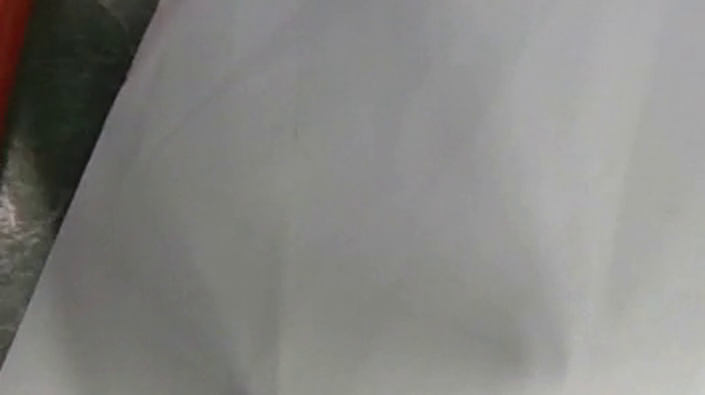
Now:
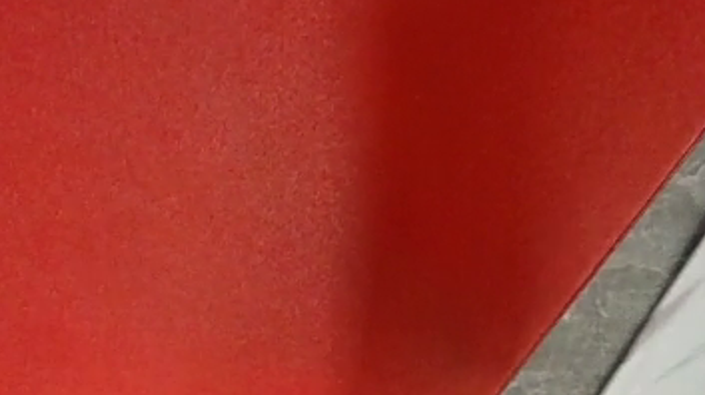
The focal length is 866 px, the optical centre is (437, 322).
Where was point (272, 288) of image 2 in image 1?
out of view
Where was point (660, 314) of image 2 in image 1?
[236, 56]
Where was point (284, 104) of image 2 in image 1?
out of view
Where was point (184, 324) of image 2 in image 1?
out of view
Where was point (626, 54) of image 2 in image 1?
out of view
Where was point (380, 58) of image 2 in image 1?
out of view
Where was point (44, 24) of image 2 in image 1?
out of view
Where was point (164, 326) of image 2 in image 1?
out of view
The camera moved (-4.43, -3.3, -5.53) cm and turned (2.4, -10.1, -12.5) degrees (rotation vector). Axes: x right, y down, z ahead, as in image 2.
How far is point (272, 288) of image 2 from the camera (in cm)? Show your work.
In image 1: out of view, so can't triangulate
Depth ≈ 15.6 cm
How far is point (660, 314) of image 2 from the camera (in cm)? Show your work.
In image 1: (236, 56)
Lens distortion: small
Corrected for the turn = (236, 56) rotated by (-2.4, 10.1, 12.5) degrees = (448, 80)
Disparity in y = 80 - 314 = -234 px
Pixels from centre = 80 - 322 = -242 px
Depth = (focal length * move down - pixels from centre * move ahead) / disparity = (866 * (-3.3) - (-242) * (-5.53)) / (-234) = (-2857.8 - 1338.26) / (-234) = -4196.06 / (-234) = 17.9 cm
